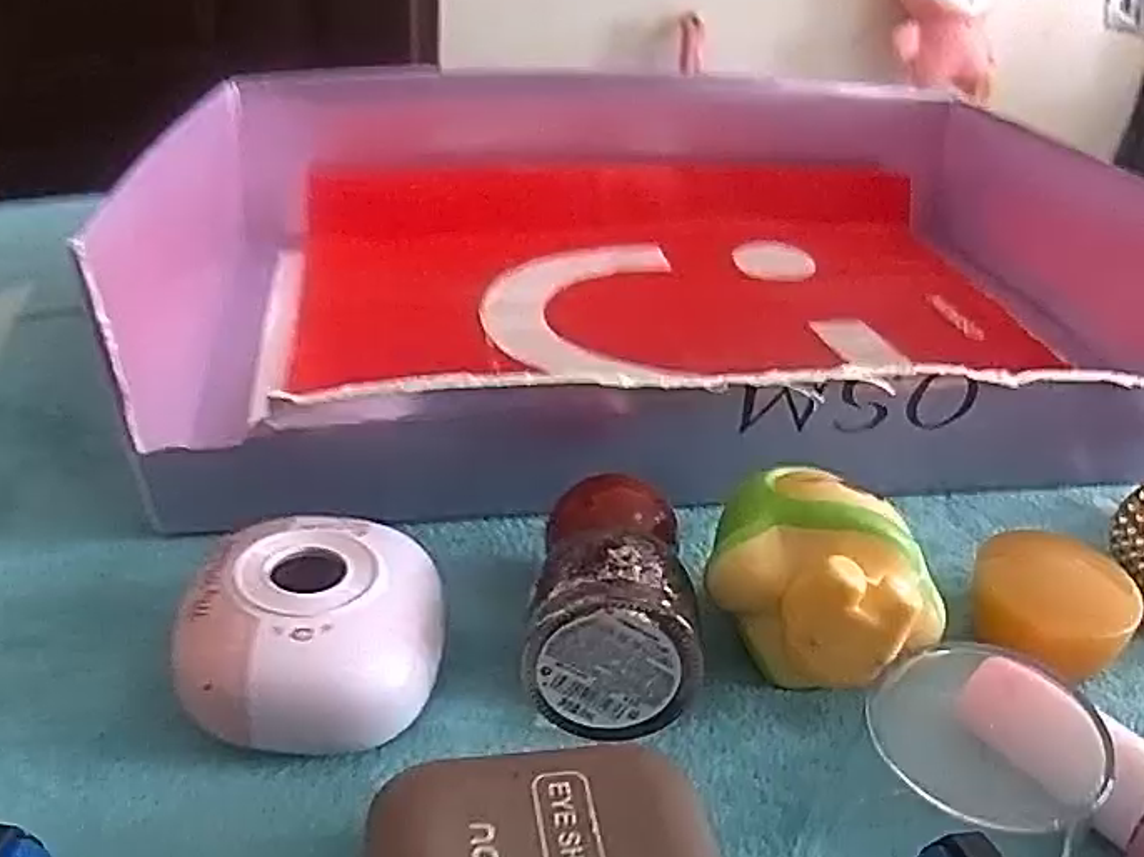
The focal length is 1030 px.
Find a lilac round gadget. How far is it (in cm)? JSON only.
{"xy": [312, 629], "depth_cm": 16.0}
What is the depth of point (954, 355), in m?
0.302
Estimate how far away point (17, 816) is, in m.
0.153
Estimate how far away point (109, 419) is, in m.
0.269
